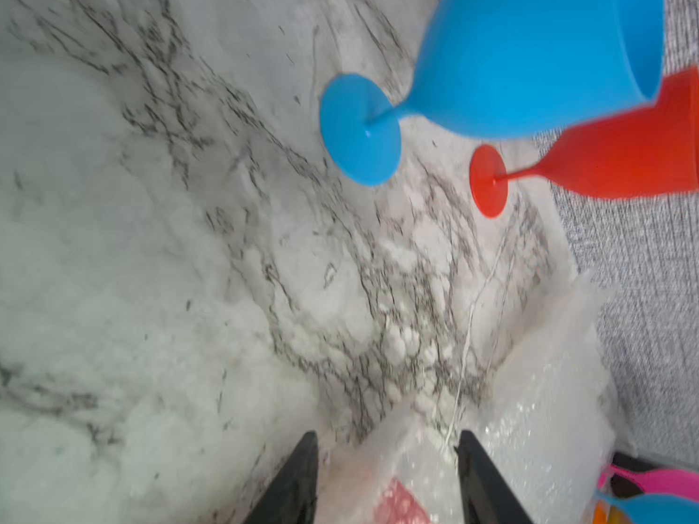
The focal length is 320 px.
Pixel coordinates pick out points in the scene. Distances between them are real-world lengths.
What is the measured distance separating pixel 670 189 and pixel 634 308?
1.329ft

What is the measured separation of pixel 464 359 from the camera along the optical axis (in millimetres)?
305

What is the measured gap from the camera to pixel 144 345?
6.37 inches

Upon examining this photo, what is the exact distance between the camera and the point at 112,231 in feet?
0.514

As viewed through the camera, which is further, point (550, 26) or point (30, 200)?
point (30, 200)

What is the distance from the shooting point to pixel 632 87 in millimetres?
100

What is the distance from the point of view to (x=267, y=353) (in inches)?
7.66

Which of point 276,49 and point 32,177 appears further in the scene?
point 276,49

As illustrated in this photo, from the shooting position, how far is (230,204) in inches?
7.27

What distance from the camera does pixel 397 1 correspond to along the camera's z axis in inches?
10.26

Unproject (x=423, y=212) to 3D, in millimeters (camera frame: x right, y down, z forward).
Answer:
(67, -40, 274)

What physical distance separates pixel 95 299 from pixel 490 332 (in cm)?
32.8

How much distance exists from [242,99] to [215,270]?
92 mm

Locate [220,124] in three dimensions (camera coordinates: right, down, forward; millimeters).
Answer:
(-69, -70, 183)

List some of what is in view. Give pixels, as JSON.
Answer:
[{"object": "blue glass", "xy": [530, 63]}, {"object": "red glass", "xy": [629, 142]}]

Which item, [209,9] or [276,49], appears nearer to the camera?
[209,9]

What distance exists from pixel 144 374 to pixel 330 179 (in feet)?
0.482

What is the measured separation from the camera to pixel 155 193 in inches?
6.53
